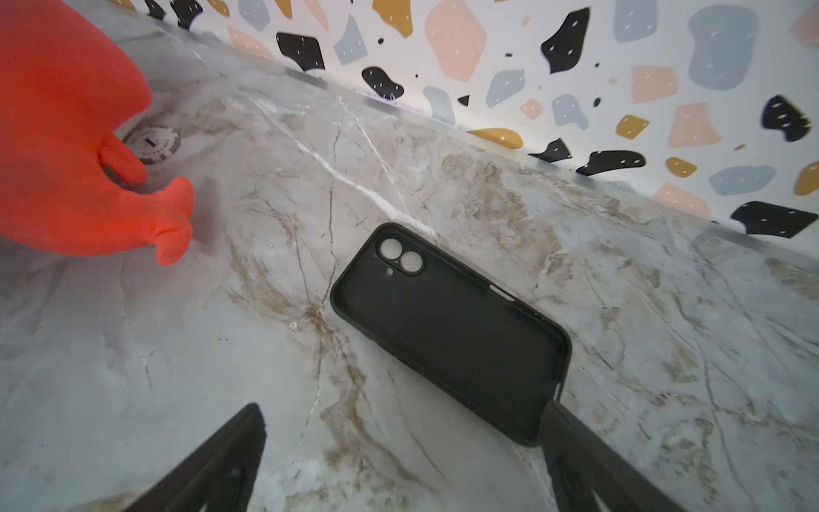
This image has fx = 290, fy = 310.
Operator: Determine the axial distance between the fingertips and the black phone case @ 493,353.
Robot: 0.076 m
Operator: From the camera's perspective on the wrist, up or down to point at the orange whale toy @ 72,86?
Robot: up
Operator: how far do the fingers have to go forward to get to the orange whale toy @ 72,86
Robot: 0.145 m
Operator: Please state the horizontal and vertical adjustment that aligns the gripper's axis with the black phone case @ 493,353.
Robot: right by 0.059 m, down by 0.049 m
